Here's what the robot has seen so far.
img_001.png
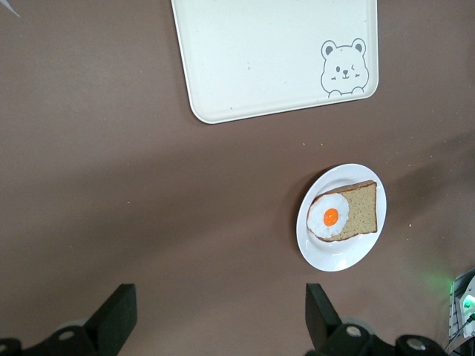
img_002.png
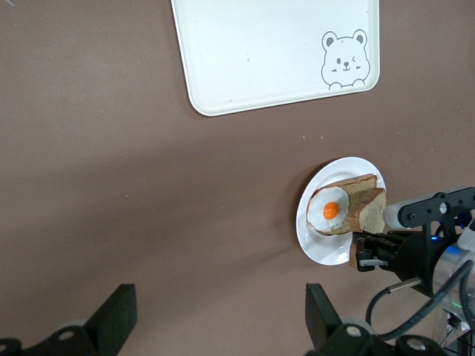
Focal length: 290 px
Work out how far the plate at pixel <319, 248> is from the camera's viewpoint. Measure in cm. 57.8 cm
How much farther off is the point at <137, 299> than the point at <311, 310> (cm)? 33.6 cm
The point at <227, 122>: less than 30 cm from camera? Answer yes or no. no
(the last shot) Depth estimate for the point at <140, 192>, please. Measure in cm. 43.8 cm
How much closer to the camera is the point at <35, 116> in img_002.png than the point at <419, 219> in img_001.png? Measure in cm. 34.7 cm
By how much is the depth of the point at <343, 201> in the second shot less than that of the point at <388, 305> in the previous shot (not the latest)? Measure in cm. 17.0 cm
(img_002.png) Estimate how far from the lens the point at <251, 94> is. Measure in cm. 47.3 cm
